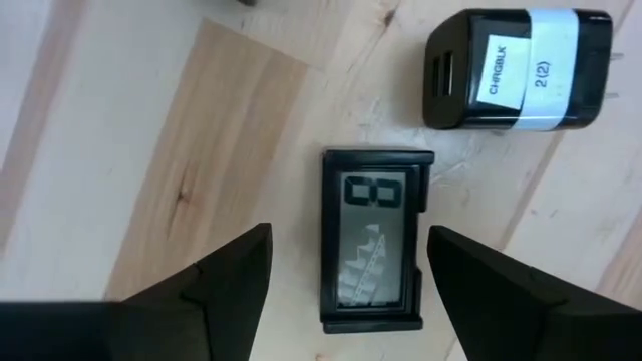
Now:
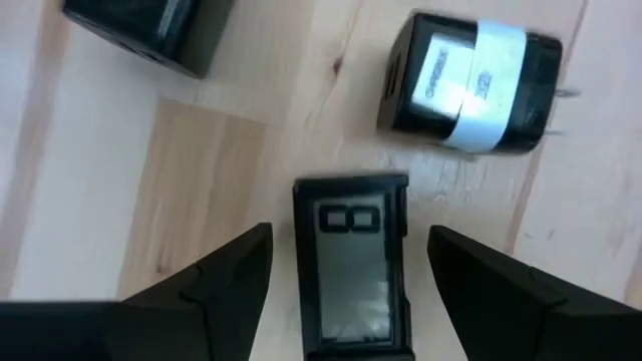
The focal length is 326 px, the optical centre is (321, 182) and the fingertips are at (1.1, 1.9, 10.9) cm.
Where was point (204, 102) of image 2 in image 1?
[250, 30]
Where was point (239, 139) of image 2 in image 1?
[278, 76]
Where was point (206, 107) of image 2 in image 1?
[250, 37]
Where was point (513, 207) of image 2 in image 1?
[526, 183]
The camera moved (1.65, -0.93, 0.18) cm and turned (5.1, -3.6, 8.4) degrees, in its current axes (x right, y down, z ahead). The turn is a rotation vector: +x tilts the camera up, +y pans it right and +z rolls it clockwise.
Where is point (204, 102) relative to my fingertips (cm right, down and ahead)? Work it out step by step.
Same point in image 1: (250, 30)
Lens distortion: small
Without the rotation = (250, 30) rotated by (-5.1, 3.6, -8.4) degrees = (255, 75)
Parallax in x = 255 − 204 = 51 px
Pixels from centre = 255 − 321 = -66 px
Depth = (focal length × move right − pixels from centre × move ahead) / parallax = (326 × 1.65 − (-66) × 0.18) / 51 = (537.9 − (-11.88)) / 51 = 549.78 / 51 = 10.8 cm
Right of the camera = (x − centre x) × depth / focal length = (204 − 321) × 10.8 / 326 = -3.9 cm
Down from the camera = (y − centre y) × depth / focal length = (102 − 182) × 10.8 / 326 = -2.7 cm
Offset = (right, down, depth) − fingertips = (-3.9, -2.7, 10.8) − (1.1, 1.9, 10.9) = (-5.0, -4.6, -0.1) cm
Would the fingertips close on that exact spot? no
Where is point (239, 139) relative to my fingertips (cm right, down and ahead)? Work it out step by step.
Same point in image 1: (278, 76)
Lens distortion: small
Without the rotation = (278, 76) rotated by (-5.1, 3.6, -8.4) degrees = (287, 113)
Parallax in x = 287 − 239 = 48 px
Pixels from centre = 287 − 321 = -34 px
Depth = (focal length × move right − pixels from centre × move ahead) / parallax = (326 × 1.65 − (-34) × 0.18) / 48 = (537.9 − (-6.12)) / 48 = 544.02 / 48 = 11.3 cm
Right of the camera = (x − centre x) × depth / focal length = (239 − 321) × 11.3 / 326 = -2.8 cm
Down from the camera = (y − centre y) × depth / focal length = (139 − 182) × 11.3 / 326 = -1.5 cm
Offset = (right, down, depth) − fingertips = (-2.8, -1.5, 11.3) − (1.1, 1.9, 10.9) = (-3.9, -3.4, 0.4) cm
Would the fingertips close on that exact spot? no
